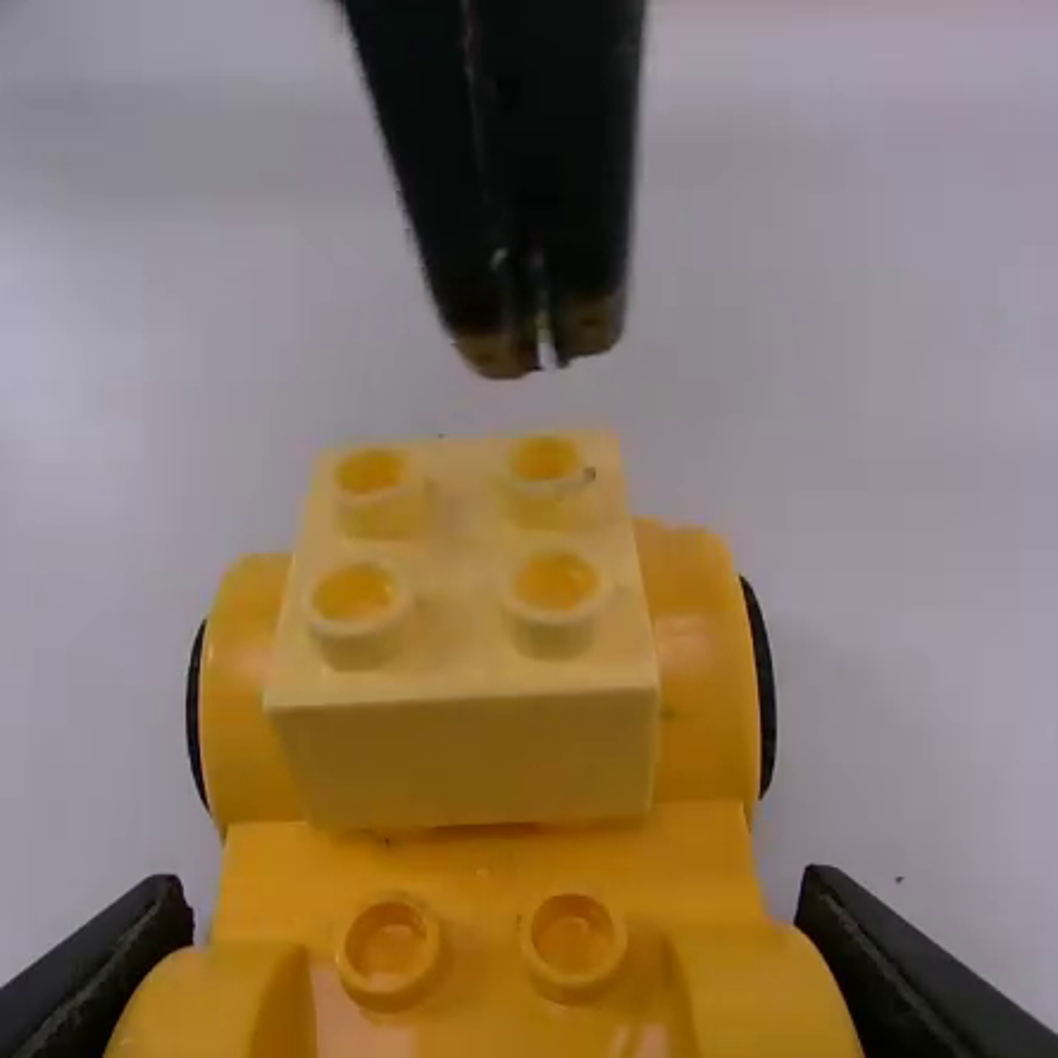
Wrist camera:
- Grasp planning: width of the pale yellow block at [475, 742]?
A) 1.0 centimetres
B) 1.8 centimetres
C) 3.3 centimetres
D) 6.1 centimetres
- C
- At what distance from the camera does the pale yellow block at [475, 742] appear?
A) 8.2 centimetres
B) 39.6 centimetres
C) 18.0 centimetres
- A
